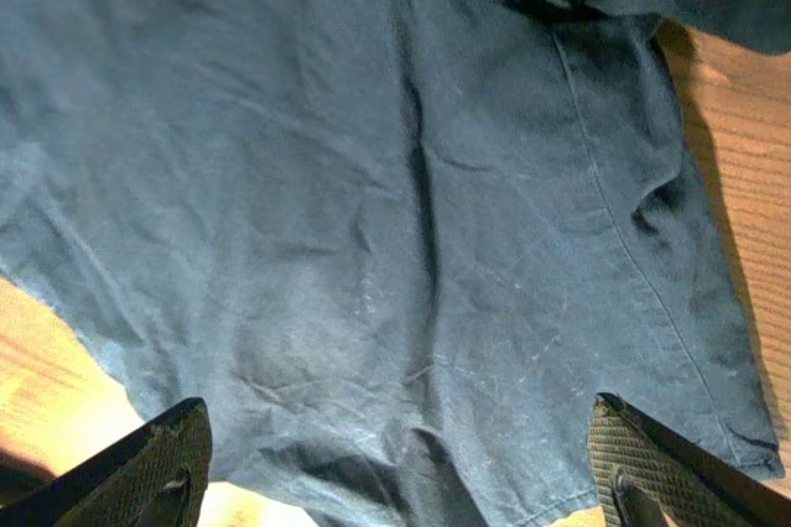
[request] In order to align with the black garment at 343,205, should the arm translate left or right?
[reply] Left, that's it.
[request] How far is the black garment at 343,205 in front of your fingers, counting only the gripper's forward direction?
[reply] About 132 mm.
